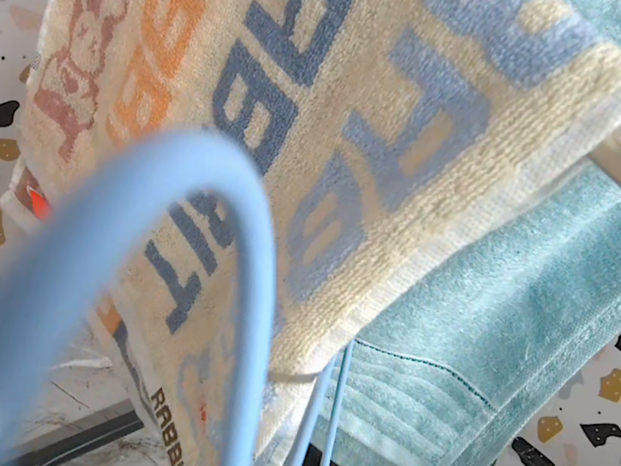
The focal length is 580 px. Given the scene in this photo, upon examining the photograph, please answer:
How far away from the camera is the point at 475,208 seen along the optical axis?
0.548 ft

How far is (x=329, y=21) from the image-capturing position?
0.207 metres

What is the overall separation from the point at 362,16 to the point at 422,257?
0.077m

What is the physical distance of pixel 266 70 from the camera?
232 mm

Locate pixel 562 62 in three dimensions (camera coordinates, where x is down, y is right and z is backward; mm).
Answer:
(-38, 58, -151)

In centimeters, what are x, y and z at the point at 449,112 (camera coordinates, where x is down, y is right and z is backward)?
(-3.1, 3.7, -17.2)

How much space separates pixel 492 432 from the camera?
319mm

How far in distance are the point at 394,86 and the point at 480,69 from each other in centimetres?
3.0

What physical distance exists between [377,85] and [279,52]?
2.05 inches

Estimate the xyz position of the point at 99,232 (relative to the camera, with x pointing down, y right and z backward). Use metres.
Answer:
(0.000, -0.018, -0.047)

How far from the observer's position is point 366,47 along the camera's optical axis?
0.196 meters

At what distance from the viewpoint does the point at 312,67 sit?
0.704 feet

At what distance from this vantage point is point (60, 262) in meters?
0.045

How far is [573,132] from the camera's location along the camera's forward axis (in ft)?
0.495

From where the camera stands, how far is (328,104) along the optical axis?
21.1 centimetres

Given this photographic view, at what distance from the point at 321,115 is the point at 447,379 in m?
0.161
